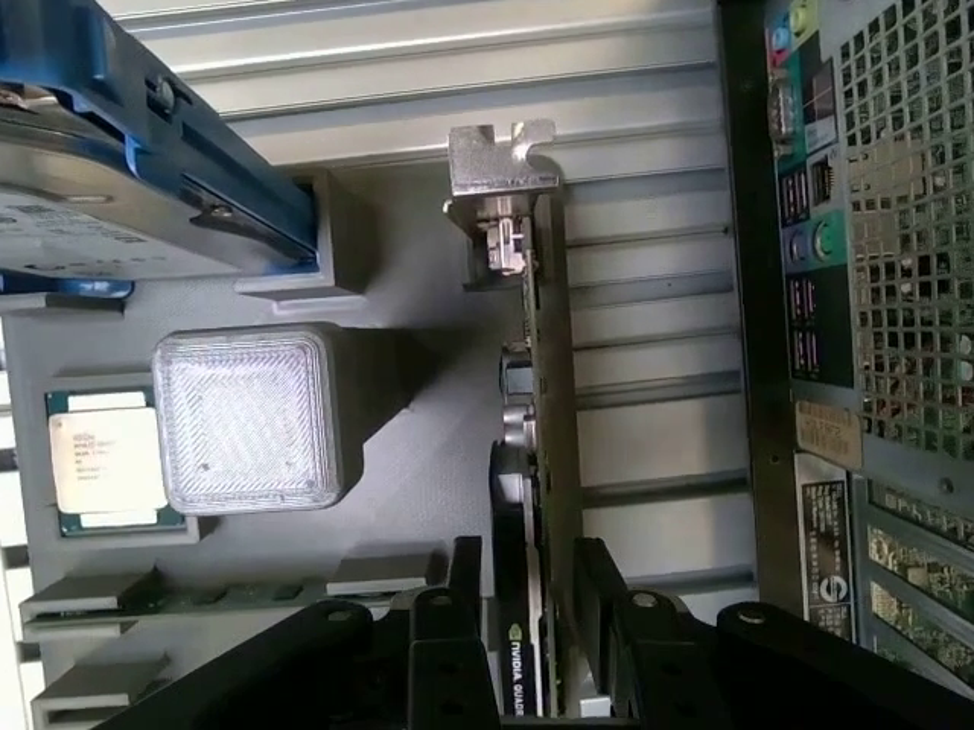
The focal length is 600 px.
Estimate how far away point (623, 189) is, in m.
0.23
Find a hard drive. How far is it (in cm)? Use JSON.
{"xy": [105, 184], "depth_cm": 10.9}
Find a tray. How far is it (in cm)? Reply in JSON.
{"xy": [396, 304], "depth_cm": 22.5}
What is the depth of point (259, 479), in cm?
9.1
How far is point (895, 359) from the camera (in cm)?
15.7
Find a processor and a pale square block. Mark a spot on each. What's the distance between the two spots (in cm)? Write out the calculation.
Processor: at (99, 458), depth ≈ 21.4 cm
Pale square block: at (245, 418), depth ≈ 9.0 cm
Difference across the image ≈ 10.6 cm
Depth difference = 21.4 − 9.0 = 12.4 cm
Total distance = √(difference across the image² + depth difference²) = √(10.6² + 12.4²) = 16.3 cm
